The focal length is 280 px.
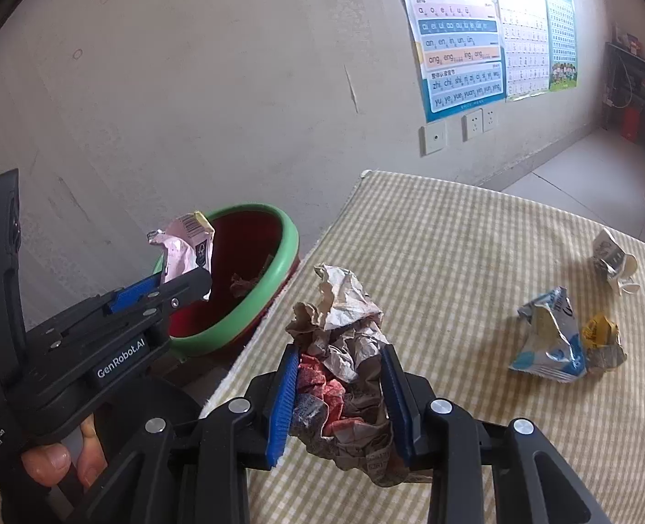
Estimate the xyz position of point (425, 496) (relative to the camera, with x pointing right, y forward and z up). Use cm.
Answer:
(7.6, 14.8, -17.6)

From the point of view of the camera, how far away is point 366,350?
0.110m

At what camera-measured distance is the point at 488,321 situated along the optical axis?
0.227 m

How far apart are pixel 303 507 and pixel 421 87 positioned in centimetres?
80.0

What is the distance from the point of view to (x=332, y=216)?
708mm

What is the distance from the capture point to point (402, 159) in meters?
0.690

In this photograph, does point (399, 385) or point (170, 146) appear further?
point (170, 146)

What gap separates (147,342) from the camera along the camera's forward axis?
98 millimetres

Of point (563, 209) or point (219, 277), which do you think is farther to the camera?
point (563, 209)

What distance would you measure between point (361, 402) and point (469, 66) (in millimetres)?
868

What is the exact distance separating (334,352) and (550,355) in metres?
0.184

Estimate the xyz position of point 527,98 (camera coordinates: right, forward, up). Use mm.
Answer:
(752, 720, 645)

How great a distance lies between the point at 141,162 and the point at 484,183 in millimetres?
1042

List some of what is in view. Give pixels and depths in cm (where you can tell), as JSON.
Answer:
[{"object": "small white wrapper", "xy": [613, 262]}, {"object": "crumpled paper-and-red-wrapper wad", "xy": [344, 352], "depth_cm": 11.0}, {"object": "checked tabletop", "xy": [452, 260], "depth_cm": 28.4}]

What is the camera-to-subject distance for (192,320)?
0.445 meters

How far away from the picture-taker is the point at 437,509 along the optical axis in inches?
1.41

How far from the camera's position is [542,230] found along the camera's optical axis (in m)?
0.269

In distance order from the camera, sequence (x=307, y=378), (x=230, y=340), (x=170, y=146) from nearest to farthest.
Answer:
1. (x=307, y=378)
2. (x=230, y=340)
3. (x=170, y=146)
